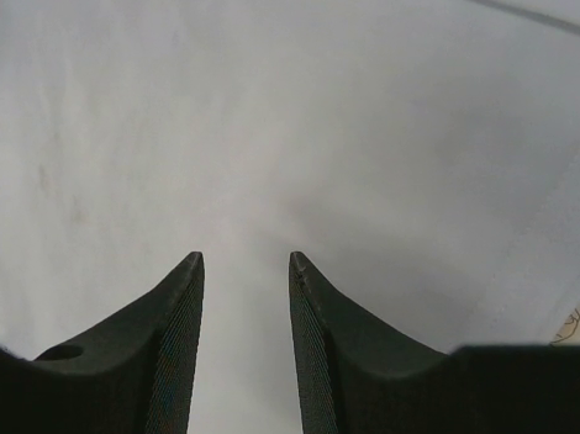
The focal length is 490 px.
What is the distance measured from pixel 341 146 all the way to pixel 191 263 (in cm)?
7.8

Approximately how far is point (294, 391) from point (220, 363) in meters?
0.04

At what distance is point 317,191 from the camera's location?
189 mm

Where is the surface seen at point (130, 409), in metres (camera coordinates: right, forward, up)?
(-0.020, 0.059, -0.024)

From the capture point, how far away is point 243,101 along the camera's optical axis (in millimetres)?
199

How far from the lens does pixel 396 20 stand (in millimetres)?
168

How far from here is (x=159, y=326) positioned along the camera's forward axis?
8.7 centimetres

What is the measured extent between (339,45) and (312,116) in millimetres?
28

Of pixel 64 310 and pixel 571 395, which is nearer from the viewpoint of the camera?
pixel 571 395

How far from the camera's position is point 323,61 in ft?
0.59

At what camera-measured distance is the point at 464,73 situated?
0.527 feet

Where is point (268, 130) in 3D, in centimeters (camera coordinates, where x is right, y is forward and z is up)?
(-0.9, 19.5, 3.5)

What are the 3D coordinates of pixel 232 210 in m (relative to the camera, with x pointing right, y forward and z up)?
(-0.025, 0.207, 0.003)

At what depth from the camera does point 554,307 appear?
0.518 ft

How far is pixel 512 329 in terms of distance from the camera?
0.16 meters

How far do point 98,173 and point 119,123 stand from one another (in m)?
0.03

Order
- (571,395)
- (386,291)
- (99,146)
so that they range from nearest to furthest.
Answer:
1. (571,395)
2. (386,291)
3. (99,146)

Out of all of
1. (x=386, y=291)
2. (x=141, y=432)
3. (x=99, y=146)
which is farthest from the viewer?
(x=99, y=146)

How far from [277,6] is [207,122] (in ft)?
0.18

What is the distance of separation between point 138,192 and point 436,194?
0.14m

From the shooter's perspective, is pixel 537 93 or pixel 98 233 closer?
pixel 537 93

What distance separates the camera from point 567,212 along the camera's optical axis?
6.03 inches

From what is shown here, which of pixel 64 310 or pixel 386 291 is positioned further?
pixel 64 310
